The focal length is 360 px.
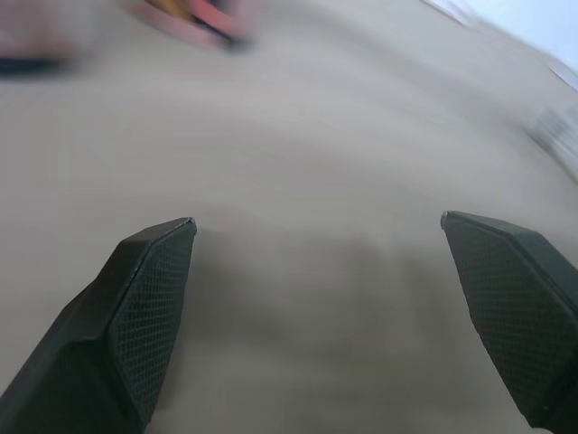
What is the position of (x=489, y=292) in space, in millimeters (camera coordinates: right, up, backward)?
(44, -18, -79)

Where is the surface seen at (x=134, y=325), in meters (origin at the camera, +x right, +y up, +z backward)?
(-0.028, -0.020, -0.063)

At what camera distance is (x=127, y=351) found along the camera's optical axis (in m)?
0.06

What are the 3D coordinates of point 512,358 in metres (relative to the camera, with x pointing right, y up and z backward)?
(0.044, -0.029, -0.071)

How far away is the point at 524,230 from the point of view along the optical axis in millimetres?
74

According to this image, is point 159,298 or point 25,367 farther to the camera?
point 159,298

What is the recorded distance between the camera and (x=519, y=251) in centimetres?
6.9

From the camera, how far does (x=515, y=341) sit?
70 millimetres

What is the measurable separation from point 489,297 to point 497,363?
0.01 meters

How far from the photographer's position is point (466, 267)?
0.295ft

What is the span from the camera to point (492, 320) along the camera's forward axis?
0.08m

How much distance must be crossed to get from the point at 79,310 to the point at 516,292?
8.0 centimetres

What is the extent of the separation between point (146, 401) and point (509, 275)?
7.6cm

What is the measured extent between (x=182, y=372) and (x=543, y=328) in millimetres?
77

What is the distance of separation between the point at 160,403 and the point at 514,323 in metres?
0.08

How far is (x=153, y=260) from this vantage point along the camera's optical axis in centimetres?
7.1

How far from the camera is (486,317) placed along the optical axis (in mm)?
80

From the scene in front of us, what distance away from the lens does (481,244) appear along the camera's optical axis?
8.2 cm

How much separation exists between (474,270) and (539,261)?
0.02m
